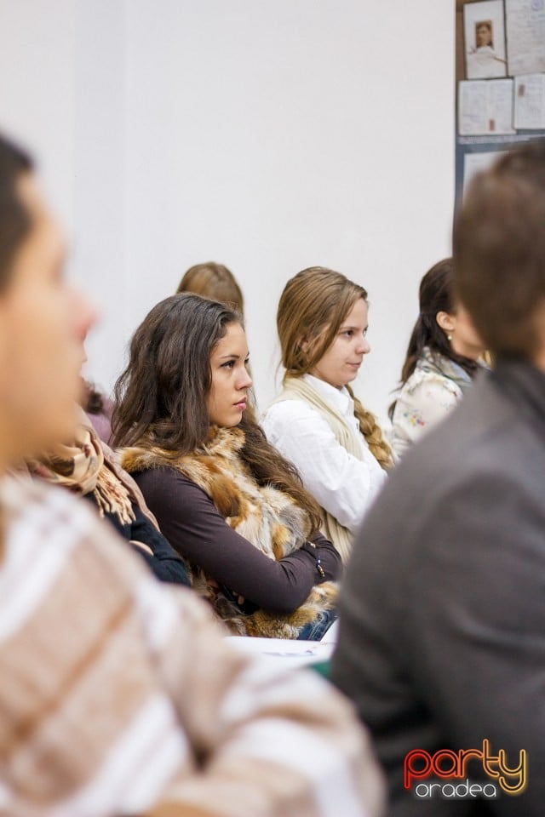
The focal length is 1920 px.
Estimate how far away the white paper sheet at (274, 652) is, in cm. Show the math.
Edge pixels: (229, 639), (333, 647)
True size: about 18.0 cm
Apparent size = sqrt((333 - 229)^2 + (647 - 639)^2) = 104 px
Distance from the camera = focal length * true size / apparent size = 1920 * 18.0 / 104 = 332.3 cm
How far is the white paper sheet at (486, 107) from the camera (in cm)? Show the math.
Edge pixels: (485, 80), (485, 136)
True size: about 23.8 cm
Apparent size = 136 - 80 = 56 px
Distance from the camera = focal length * true size / apparent size = 1920 * 23.8 / 56 = 816.0 cm
